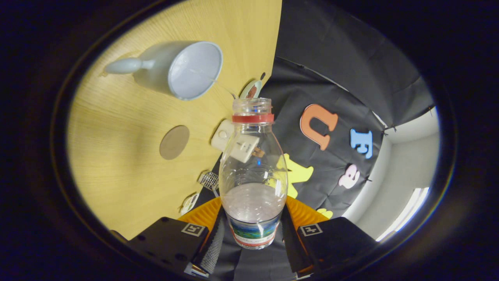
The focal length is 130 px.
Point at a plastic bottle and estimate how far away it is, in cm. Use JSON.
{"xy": [253, 170], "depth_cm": 9.2}
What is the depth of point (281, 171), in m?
0.098
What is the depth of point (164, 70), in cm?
8.5
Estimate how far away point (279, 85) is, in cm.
83.6
